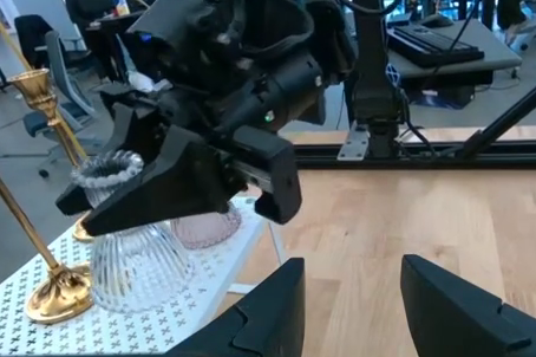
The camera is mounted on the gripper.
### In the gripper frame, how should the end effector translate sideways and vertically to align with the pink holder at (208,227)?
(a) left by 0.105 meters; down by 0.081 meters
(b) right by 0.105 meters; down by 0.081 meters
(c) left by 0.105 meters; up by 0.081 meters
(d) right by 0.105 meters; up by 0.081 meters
a

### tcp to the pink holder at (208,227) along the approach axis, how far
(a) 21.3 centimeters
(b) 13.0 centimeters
a

